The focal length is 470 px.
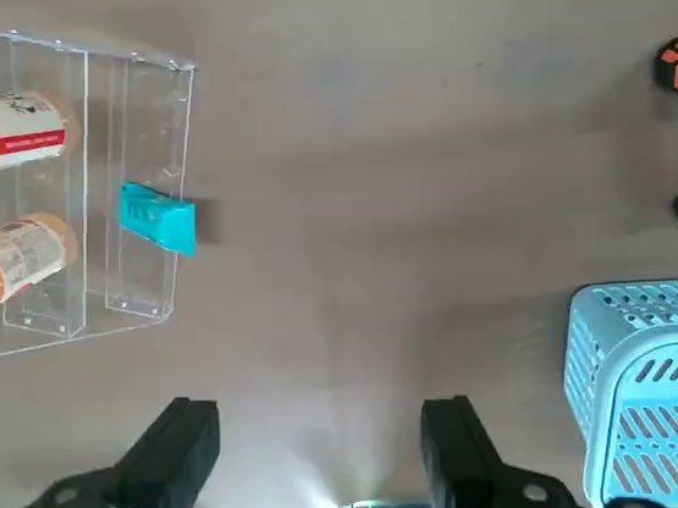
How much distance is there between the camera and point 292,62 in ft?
1.672

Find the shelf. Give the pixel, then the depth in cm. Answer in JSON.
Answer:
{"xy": [69, 203], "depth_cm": 58.5}

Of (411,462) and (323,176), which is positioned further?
(411,462)

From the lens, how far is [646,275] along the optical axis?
22.01 inches

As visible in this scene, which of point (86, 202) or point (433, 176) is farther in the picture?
point (86, 202)

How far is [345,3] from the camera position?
1.592 feet

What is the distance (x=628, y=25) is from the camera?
1.542ft

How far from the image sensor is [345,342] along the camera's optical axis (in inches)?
24.55

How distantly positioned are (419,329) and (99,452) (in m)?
0.526

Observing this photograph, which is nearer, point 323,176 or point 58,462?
point 323,176

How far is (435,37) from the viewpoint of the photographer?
48.9 centimetres

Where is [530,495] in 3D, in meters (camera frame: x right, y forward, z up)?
(0.037, 0.089, -0.046)

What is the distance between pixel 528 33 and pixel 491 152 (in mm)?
124

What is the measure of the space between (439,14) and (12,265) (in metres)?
0.482

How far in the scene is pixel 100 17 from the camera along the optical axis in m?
0.509

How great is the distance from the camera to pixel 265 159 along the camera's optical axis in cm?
54.8

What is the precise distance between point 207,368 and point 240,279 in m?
0.147

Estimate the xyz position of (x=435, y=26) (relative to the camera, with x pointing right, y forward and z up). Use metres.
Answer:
(0.100, 0.485, 0.236)
